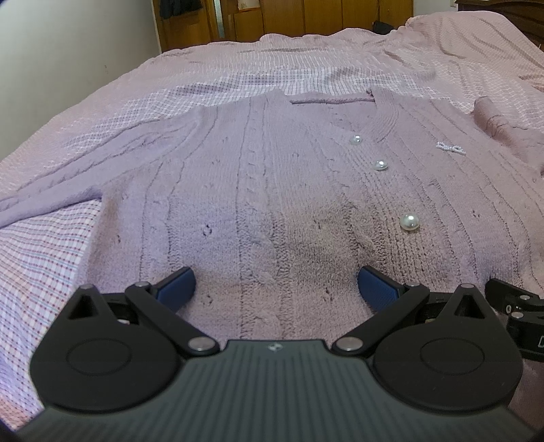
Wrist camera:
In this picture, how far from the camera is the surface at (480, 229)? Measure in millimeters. Around 134 mm.
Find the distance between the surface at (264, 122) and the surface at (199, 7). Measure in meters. Around 2.963 m, point to point.
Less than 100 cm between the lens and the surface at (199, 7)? No.
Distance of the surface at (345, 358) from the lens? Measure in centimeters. It's roughly 5.3 cm from the lens.
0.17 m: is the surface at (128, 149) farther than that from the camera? Yes.
